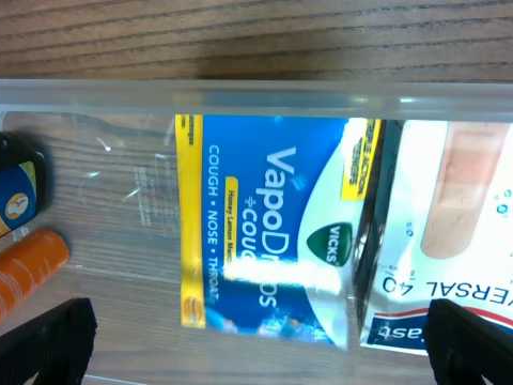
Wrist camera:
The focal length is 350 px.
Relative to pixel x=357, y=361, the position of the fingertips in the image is higher.
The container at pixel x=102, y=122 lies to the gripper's left.
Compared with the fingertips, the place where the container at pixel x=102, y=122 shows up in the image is higher.
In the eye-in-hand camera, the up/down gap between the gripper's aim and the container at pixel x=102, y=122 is 0.029 m up.
